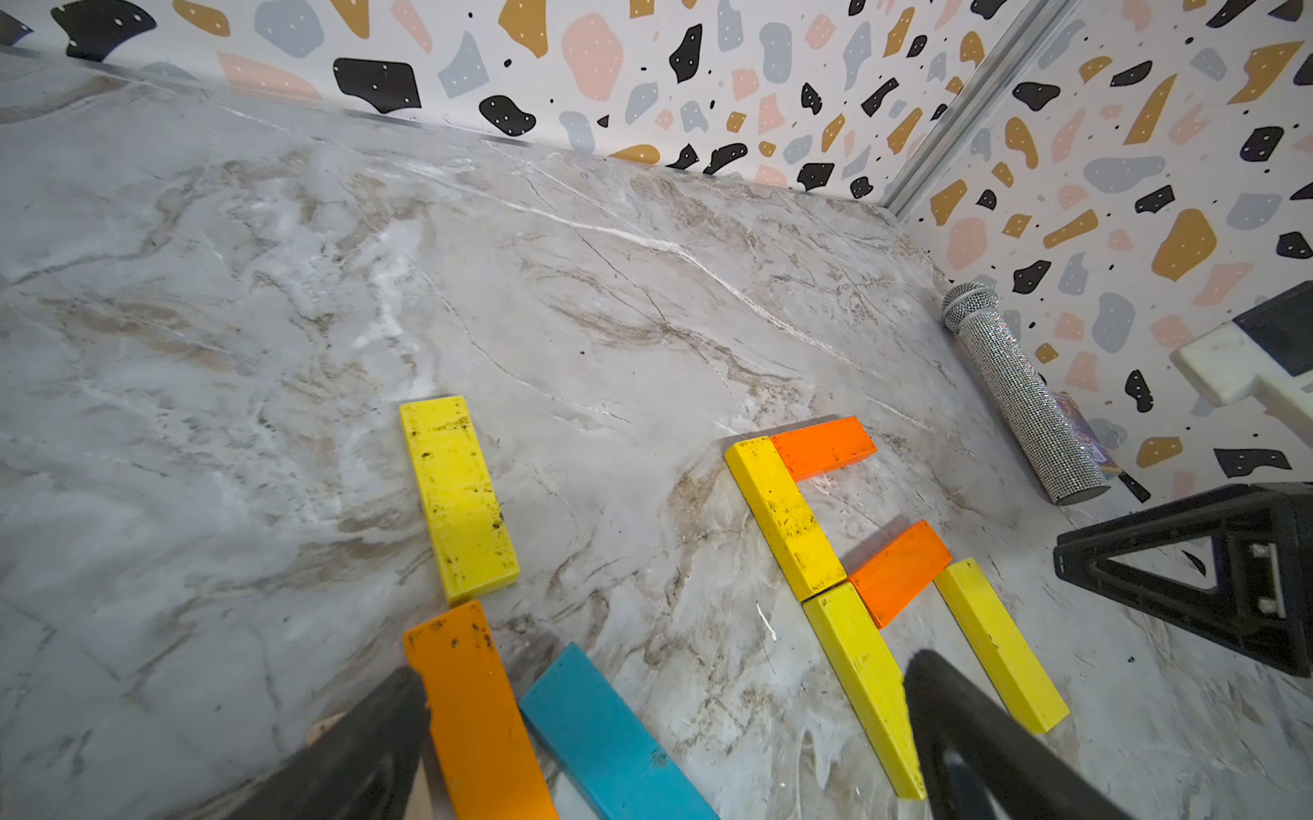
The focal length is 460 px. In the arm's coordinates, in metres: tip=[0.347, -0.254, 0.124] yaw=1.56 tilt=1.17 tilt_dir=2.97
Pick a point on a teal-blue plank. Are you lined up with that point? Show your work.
Teal-blue plank: pixel (617, 764)
Going straight down, the gripper lands at: (551, 743)
Offset right in the picture ≈ 0.025 m
Offset up in the picture ≈ -0.005 m
Picture right, in the arm's axes = (cos(yaw), sin(yaw)) = (cos(1.56), sin(1.56)) = (0.011, 1.000)
Picture up, in the arm's axes = (-sin(yaw), cos(yaw)) = (-1.000, 0.011)
Move = offset right × picture right + offset up × picture up = 0.025 × (0.011, 1.000) + (-0.005) × (-1.000, 0.011) = (0.005, 0.025) m
Goal = tip + move = (0.347, -0.254) + (0.005, 0.025) = (0.352, -0.229) m
Length of the move = √(0.005² + 0.025²) = 0.025 m
Lined up (within 0.02 m)? 0.025 ≥ 0.02, so no
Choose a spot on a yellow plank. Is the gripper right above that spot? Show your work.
Yellow plank: pixel (462, 510)
Going straight down, the gripper lands at: (551, 743)
Offset right in the picture ≈ -0.049 m
Offset up in the picture ≈ 0.077 m
Picture right, in the arm's axes = (cos(yaw), sin(yaw)) = (cos(1.56), sin(1.56)) = (0.011, 1.000)
Picture up, in the arm's axes = (-sin(yaw), cos(yaw)) = (-1.000, 0.011)
Move = offset right × picture right + offset up × picture up = -0.049 × (0.011, 1.000) + 0.077 × (-1.000, 0.011) = (-0.078, -0.048) m
Goal = tip + move = (0.347, -0.254) + (-0.078, -0.048) = (0.269, -0.302) m
Length of the move = √((-0.078)² + (-0.048)²) = 0.092 m
Lined up (within 0.02 m)? 0.092 ≥ 0.02, so no
